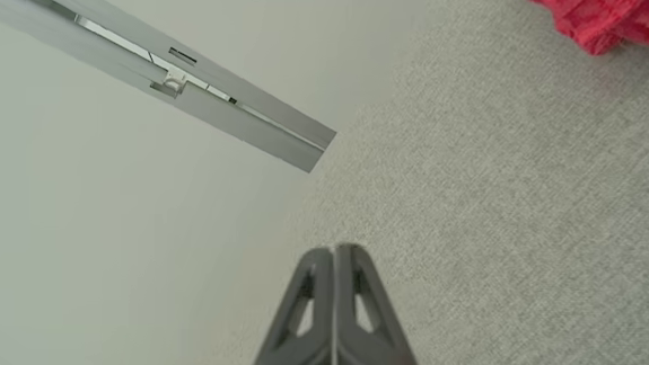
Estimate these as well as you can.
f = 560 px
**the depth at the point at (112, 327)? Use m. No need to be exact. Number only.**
0.91

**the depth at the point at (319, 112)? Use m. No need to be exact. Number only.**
0.77

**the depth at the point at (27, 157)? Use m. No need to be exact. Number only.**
0.75

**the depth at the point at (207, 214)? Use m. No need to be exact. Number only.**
0.83

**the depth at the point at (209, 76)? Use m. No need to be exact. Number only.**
0.73

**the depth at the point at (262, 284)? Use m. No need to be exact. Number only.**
0.41

